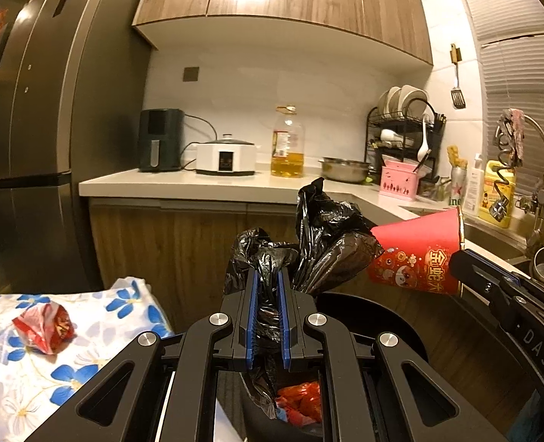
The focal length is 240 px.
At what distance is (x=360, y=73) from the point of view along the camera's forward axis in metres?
1.14

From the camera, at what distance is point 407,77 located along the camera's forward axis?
3.488ft

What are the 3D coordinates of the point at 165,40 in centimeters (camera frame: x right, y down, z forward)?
(-57.1, -97.7, 87.4)

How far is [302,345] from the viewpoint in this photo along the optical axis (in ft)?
0.23

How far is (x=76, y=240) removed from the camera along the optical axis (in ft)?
2.06

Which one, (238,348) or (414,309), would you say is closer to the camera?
(238,348)

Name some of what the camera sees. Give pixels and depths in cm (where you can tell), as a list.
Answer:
- crumpled red wrapper [44, 328]
- floral cloth [91, 357]: 21.4 cm
- black bag liner [324, 242]: 14.0 cm

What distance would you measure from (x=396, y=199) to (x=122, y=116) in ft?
4.12

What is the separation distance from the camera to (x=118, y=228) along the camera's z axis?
0.72 m

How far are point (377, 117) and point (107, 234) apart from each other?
1.45m

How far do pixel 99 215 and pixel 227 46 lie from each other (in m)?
1.10

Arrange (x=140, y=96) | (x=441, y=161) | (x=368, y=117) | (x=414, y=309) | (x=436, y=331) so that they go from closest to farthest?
(x=436, y=331), (x=414, y=309), (x=441, y=161), (x=140, y=96), (x=368, y=117)

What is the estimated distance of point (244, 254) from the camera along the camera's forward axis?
13.5 cm

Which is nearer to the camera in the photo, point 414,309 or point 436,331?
point 436,331

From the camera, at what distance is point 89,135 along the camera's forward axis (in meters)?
0.65

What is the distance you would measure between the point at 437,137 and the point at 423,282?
111.9 cm

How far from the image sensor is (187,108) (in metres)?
1.11

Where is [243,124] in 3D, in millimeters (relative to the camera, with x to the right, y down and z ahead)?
(-152, -519, 1175)
